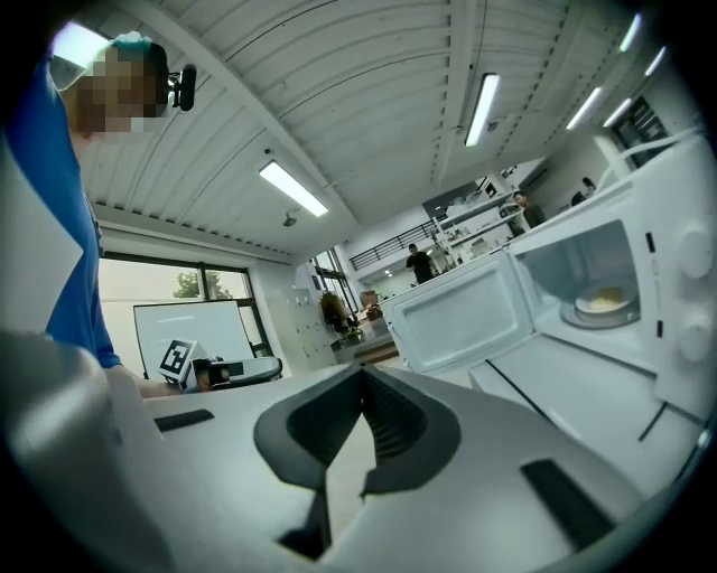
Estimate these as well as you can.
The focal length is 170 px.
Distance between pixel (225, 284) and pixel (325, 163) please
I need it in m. 2.51 meters
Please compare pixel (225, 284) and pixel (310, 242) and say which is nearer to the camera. pixel (225, 284)
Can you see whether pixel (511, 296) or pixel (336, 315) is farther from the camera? pixel (336, 315)
